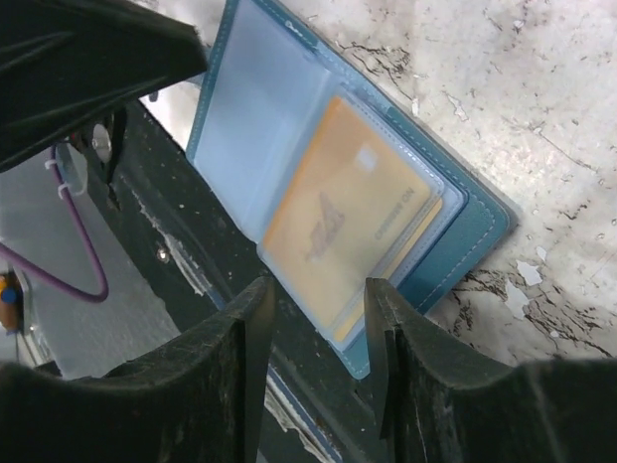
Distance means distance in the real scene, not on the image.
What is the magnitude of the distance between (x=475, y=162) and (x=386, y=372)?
0.248 ft

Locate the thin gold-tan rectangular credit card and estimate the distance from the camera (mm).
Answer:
(348, 216), 167 mm

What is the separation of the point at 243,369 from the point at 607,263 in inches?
4.02

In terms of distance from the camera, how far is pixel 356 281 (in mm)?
173

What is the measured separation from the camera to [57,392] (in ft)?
0.135

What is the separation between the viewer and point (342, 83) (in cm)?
16.0

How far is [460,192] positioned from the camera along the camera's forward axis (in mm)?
133

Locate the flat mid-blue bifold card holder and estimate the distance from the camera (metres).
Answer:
(475,224), 0.132 metres

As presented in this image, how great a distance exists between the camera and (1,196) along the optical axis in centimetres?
65.4

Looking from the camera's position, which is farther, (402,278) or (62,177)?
(62,177)

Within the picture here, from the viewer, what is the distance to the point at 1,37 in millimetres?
114

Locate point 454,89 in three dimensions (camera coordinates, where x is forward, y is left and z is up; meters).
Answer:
(0.136, -0.047, 0.046)

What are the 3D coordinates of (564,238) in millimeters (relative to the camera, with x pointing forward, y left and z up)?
(121, -75, -2)

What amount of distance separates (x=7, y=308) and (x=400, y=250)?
743 mm

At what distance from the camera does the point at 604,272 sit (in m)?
0.115

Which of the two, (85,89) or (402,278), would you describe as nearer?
(85,89)

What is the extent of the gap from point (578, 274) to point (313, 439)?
167 millimetres

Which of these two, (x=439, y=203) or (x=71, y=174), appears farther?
(x=71, y=174)

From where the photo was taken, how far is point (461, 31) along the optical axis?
130 millimetres
